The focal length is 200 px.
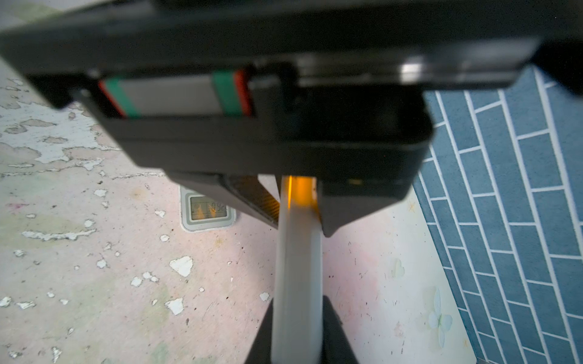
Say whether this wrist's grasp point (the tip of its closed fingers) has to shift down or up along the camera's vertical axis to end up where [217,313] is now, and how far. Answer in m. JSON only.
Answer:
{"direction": "down", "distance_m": 0.074}

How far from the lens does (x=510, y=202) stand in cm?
38.4

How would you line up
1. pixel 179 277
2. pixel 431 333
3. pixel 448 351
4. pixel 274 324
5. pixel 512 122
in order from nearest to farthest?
pixel 274 324 → pixel 179 277 → pixel 512 122 → pixel 431 333 → pixel 448 351

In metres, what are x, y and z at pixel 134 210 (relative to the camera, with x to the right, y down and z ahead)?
(-0.155, 0.018, 0.195)

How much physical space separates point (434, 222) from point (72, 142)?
0.645m

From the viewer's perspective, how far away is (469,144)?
39.4 centimetres

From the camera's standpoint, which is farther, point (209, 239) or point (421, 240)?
point (421, 240)

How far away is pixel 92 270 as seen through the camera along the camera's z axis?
17.5 centimetres

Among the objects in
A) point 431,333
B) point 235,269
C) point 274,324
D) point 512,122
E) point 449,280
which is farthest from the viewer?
point 449,280

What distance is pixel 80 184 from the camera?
177mm

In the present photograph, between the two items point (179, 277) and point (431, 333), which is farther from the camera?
point (431, 333)

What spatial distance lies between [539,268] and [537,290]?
2.09 inches

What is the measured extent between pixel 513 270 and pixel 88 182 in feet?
2.300

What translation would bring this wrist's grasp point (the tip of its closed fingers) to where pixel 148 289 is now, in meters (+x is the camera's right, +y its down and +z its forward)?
(-0.139, 0.037, 0.099)

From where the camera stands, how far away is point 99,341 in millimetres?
171

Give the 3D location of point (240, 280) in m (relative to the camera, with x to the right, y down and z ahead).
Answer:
(-0.066, 0.099, 0.240)

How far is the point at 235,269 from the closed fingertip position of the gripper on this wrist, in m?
0.165

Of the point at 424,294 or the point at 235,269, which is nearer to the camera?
the point at 235,269

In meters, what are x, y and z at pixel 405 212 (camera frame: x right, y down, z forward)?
(0.235, 0.044, 0.445)

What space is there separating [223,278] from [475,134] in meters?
0.479

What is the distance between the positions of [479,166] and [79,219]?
1.919 ft

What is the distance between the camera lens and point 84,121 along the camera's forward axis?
0.184 meters

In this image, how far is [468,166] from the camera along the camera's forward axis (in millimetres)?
409

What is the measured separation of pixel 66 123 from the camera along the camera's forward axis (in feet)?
0.583

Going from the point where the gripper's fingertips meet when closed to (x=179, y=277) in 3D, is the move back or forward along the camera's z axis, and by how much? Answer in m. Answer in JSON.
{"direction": "forward", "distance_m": 0.114}

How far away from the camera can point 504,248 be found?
1.386ft

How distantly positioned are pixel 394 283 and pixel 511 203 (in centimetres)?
25.8
